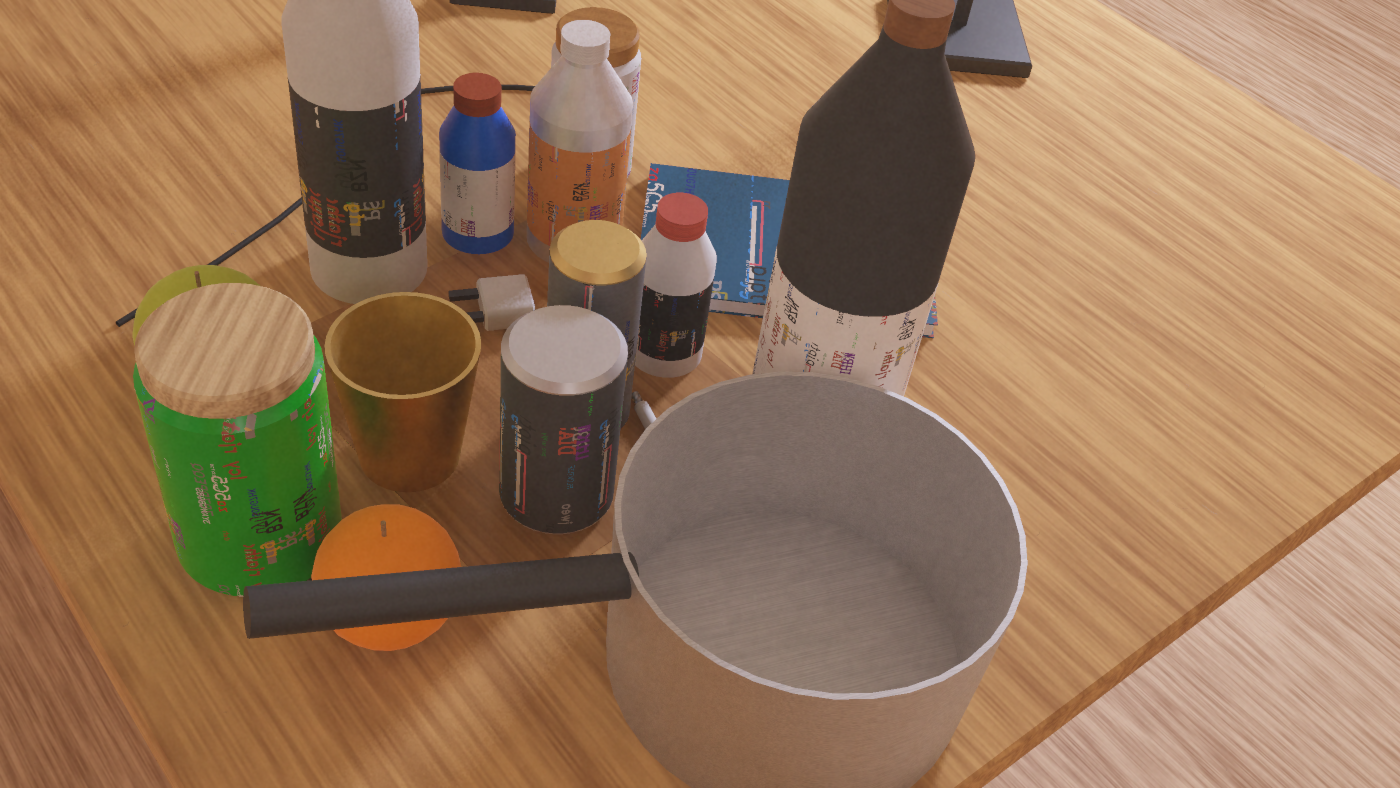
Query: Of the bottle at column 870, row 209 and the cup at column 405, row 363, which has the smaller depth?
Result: the bottle
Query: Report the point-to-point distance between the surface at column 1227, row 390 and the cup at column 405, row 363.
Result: approximately 53.9 cm
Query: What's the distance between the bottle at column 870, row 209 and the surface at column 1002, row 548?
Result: approximately 18.3 cm
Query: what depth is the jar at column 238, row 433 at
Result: approximately 65.7 cm
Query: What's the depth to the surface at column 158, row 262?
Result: approximately 92.2 cm
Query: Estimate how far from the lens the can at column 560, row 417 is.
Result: approximately 72.8 cm
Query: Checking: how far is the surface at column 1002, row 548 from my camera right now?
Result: approximately 71.0 cm
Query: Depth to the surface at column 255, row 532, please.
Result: approximately 70.9 cm
